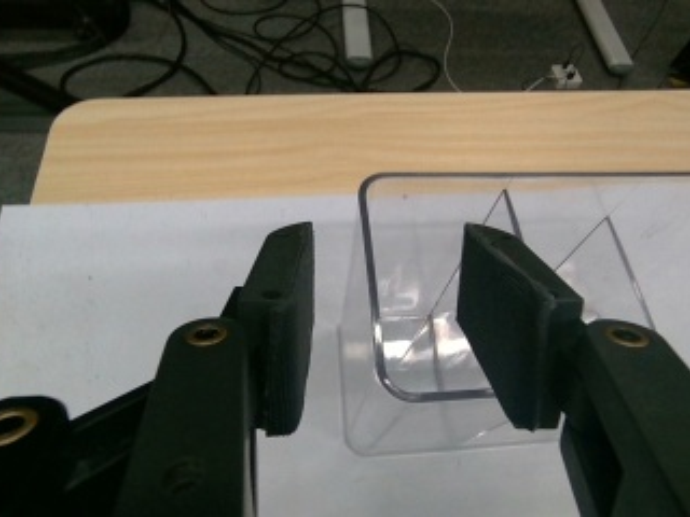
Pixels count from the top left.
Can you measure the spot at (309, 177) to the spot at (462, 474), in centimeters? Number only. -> 17.3
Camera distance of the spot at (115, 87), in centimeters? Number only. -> 112.8
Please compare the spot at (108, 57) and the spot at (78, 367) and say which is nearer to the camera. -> spot at (78, 367)
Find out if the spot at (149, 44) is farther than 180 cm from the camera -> nope
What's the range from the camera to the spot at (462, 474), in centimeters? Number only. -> 18.6
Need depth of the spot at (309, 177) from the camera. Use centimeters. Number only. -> 27.3
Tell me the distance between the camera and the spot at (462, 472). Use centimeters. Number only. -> 18.6
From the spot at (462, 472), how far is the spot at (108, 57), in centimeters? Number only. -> 131.2
